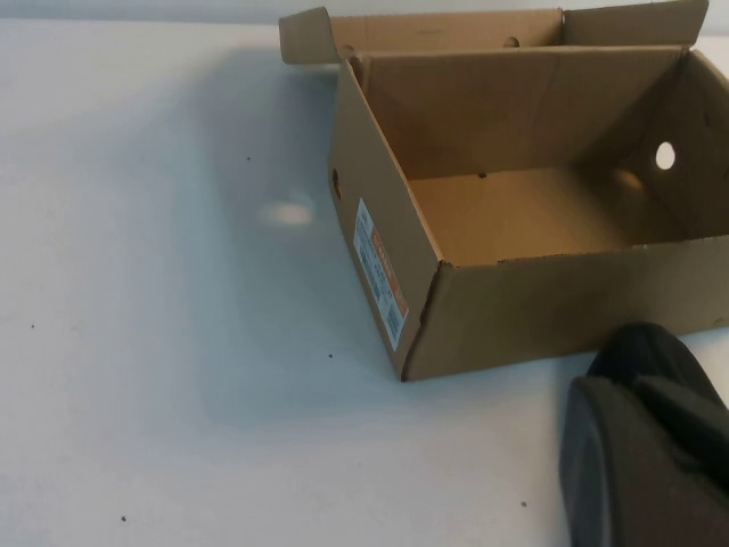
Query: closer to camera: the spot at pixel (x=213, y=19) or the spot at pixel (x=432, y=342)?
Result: the spot at pixel (x=432, y=342)
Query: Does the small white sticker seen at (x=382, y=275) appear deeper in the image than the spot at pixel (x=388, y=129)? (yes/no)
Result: no
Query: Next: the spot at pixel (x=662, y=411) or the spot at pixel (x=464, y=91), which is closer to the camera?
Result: The spot at pixel (x=662, y=411) is nearer.
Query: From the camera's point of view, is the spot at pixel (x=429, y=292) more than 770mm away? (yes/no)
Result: no
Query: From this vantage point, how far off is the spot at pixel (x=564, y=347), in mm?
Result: I'd say 503mm.
